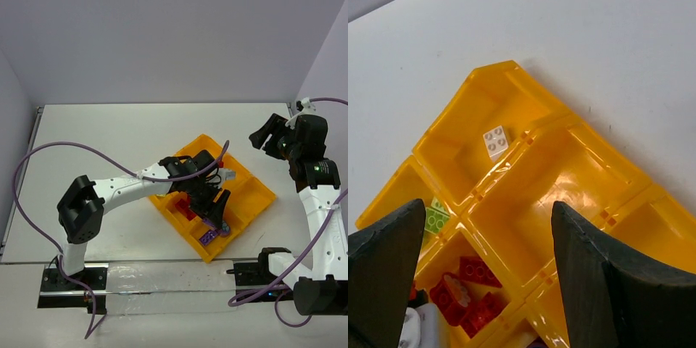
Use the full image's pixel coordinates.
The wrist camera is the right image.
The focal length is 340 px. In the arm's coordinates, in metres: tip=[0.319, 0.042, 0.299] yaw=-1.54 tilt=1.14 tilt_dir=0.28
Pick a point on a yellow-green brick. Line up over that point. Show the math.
Yellow-green brick: at (436, 217)
Where the gripper would land: (613, 224)
Offset right in the image ≈ -0.241 m
Offset up in the image ≈ 0.013 m
Image right, in the arm's axes = (cos(yaw), sin(yaw)) = (cos(-1.54), sin(-1.54)) = (0.031, -1.000)
Image up, in the arm's axes = (-sin(yaw), cos(yaw)) = (1.000, 0.031)
Move = offset right × image right + offset up × image up = -0.241 × (0.031, -1.000) + 0.013 × (1.000, 0.031) = (0.006, 0.241) m
Target = tip + move = (0.319, 0.042) + (0.006, 0.241) = (0.325, 0.283) m
Distance to move = √(0.006² + 0.241²) = 0.241 m
Already lined up (within 0.02 m)? 0.241 ≥ 0.02, so no
